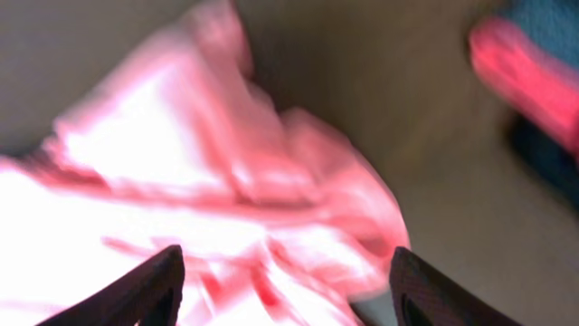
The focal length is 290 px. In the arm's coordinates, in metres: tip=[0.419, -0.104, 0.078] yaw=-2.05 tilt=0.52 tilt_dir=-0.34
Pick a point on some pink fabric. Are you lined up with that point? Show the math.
Pink fabric: at (174, 164)
Going straight down, the gripper lands at: (297, 234)
Error right in the image ≈ -0.071 m
Error up in the image ≈ 0.039 m
Image right, in the arm's axes = (cos(yaw), sin(yaw)) = (cos(-2.05), sin(-2.05)) = (-0.461, -0.887)
Image up, in the arm's axes = (-sin(yaw), cos(yaw)) = (0.887, -0.461)
Move = error right · image right + error up · image up = -0.071 · (-0.461, -0.887) + 0.039 · (0.887, -0.461) = (0.067, 0.045) m
Goal = tip + move = (0.419, -0.104) + (0.067, 0.045) = (0.486, -0.059) m
Length of the move = √(0.067² + 0.045²) = 0.081 m
Lined up (within 0.02 m)? 0.081 ≥ 0.02, so no
